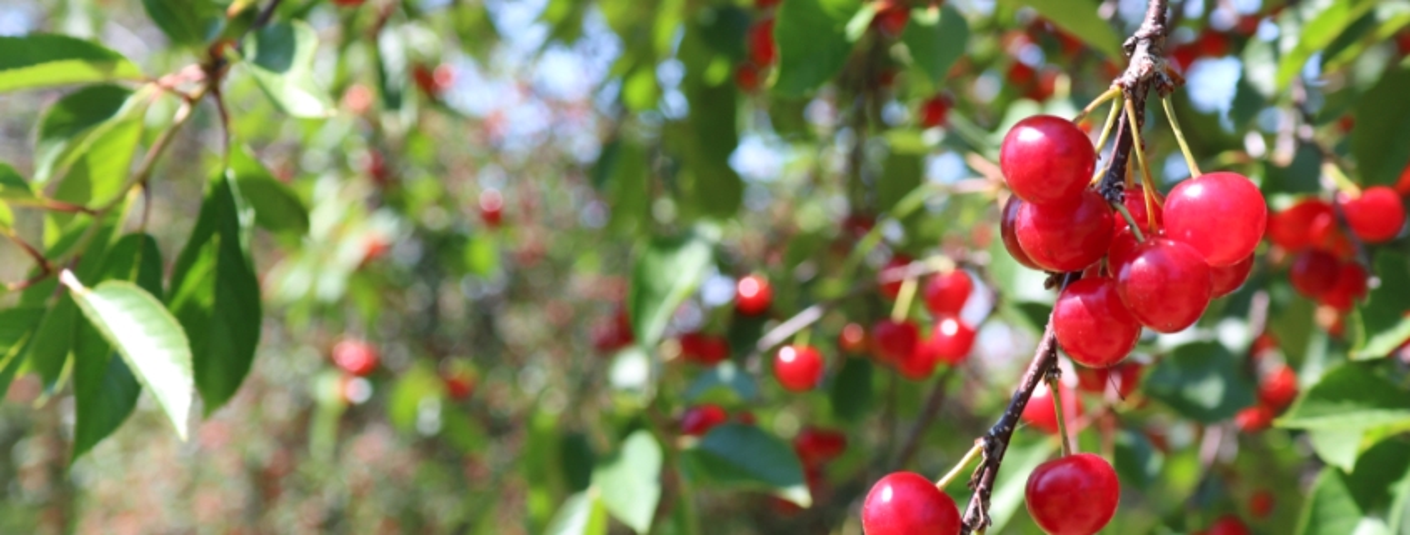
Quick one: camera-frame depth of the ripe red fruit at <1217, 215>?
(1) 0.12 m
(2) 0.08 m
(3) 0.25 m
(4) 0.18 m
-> (3) 0.25 m
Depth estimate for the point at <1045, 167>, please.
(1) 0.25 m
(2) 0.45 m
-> (1) 0.25 m
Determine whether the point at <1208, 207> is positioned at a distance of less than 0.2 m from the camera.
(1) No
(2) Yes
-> (1) No
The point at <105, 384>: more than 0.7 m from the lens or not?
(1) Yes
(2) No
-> (2) No
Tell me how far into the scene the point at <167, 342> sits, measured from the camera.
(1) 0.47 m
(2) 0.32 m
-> (2) 0.32 m
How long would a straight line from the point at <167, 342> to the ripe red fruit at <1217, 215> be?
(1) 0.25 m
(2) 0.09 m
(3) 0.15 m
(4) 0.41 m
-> (1) 0.25 m
